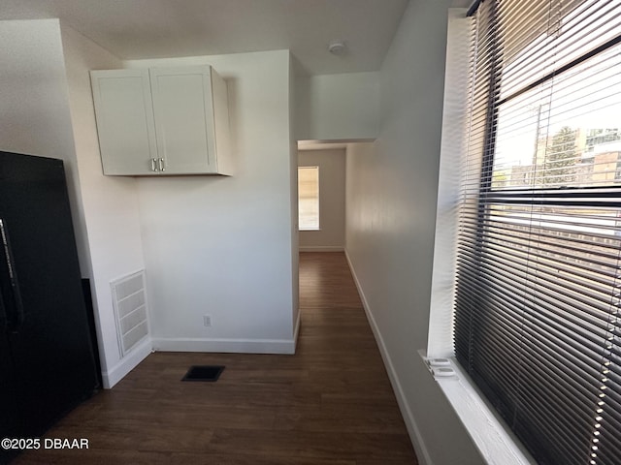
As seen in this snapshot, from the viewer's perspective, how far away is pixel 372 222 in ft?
9.76

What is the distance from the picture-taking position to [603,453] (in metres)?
0.63

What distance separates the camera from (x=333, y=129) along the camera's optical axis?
2783 millimetres

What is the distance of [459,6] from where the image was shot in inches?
42.9

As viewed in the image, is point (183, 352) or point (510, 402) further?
point (183, 352)

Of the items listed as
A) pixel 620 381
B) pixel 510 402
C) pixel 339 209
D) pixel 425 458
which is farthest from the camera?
pixel 339 209

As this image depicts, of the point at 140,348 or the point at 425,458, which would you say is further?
the point at 140,348

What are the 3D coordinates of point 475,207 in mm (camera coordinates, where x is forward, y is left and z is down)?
(1139, -745, -111)

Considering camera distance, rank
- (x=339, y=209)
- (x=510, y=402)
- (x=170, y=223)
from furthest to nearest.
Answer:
(x=339, y=209) > (x=170, y=223) > (x=510, y=402)

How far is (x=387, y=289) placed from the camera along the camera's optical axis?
2244 millimetres

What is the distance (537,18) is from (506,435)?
1.40m

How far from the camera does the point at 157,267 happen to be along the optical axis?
99.8 inches

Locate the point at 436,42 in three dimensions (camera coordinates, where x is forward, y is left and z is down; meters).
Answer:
(1.27, -0.63, -0.96)

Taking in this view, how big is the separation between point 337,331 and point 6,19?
3.72 m

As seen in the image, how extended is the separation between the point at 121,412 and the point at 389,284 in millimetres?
2290

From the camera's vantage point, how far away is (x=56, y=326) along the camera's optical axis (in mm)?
1757

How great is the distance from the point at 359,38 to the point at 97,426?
3466 millimetres

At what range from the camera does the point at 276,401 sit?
1957mm

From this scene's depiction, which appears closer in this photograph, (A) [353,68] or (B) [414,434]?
(B) [414,434]

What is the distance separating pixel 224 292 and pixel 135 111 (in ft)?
5.67

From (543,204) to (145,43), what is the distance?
2791 mm

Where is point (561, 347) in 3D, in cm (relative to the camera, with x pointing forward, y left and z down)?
(72, -71, 33)

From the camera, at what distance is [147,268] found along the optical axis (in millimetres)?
2543
